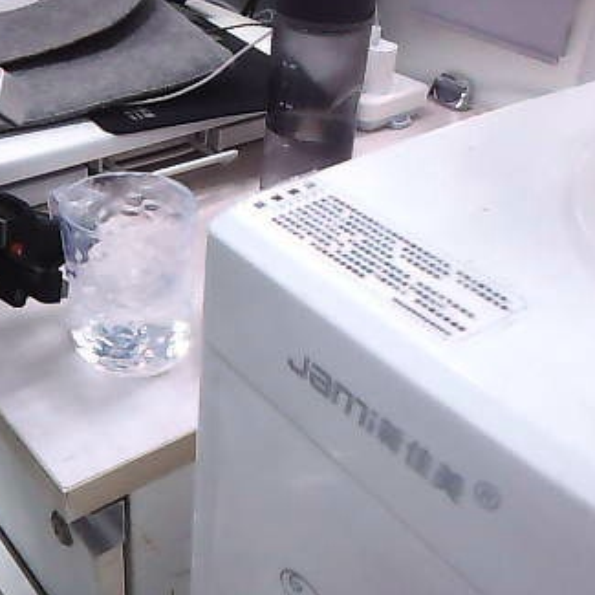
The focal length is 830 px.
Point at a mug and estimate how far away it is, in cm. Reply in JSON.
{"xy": [129, 271], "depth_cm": 45.2}
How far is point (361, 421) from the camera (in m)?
0.209
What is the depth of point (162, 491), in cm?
46.7
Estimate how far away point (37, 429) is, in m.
0.463
